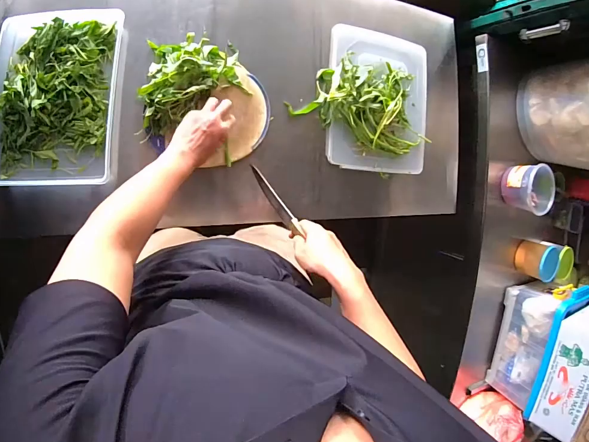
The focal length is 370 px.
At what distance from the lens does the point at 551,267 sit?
3.298ft

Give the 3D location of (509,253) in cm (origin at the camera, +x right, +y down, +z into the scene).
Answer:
(69.9, 9.9, 105.2)

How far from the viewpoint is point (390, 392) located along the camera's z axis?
278mm

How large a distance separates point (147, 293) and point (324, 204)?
1.649 feet

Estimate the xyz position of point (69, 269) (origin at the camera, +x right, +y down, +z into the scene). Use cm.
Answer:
(-21.9, 4.5, 31.0)

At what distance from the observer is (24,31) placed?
1.780ft

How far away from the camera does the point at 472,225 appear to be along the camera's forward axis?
1.021 metres

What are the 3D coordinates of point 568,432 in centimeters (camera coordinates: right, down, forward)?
(83.1, 62.7, 73.8)

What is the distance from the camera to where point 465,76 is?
3.142ft

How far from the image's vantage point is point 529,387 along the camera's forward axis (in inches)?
37.80

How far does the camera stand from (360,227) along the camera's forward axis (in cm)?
171.0

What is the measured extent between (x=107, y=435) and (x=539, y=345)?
1.224 m

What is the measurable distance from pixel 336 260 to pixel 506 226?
2.548 ft

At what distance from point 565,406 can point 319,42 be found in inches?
47.80

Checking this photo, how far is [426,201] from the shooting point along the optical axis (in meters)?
1.199

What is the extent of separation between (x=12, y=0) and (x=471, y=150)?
124.6 cm

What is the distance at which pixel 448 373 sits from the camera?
3.655 ft
